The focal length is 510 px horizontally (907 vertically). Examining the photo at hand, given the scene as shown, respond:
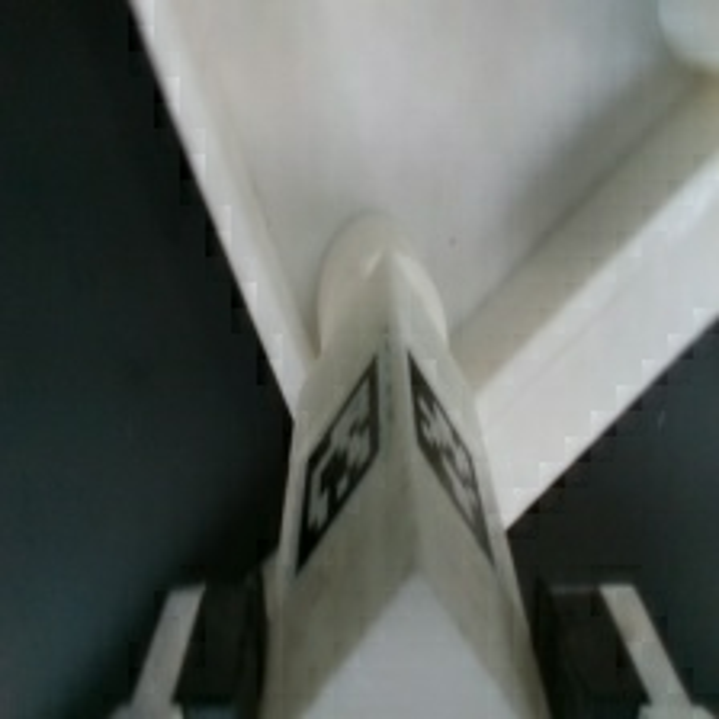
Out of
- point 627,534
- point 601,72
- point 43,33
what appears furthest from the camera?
point 627,534

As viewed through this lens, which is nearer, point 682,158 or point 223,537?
point 682,158

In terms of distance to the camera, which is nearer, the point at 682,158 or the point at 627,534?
the point at 682,158

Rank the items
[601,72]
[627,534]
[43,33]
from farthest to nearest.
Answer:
[627,534], [601,72], [43,33]

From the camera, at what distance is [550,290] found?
0.144m

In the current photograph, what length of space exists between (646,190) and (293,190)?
100 mm

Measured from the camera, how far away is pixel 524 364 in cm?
13.9

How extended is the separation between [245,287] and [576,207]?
0.339 feet

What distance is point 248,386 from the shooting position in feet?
0.517

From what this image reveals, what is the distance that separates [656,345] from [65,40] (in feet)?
0.539

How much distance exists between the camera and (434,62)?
146 millimetres

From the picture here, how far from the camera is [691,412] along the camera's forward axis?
0.611 feet

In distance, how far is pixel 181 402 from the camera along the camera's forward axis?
155mm

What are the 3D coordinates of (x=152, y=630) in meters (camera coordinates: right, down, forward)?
(-0.070, 0.052, 0.169)

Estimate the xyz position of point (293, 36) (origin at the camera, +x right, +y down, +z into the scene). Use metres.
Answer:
(-0.019, -0.049, 0.138)

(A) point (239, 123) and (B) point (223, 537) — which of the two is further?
(B) point (223, 537)

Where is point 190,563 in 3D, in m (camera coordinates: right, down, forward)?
(-0.057, 0.039, 0.166)

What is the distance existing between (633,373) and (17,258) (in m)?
0.171

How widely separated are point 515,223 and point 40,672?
0.569ft

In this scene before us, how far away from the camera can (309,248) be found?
151mm

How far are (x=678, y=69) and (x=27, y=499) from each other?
0.213m

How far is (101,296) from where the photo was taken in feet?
0.477

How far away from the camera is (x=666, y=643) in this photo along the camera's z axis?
0.206 m
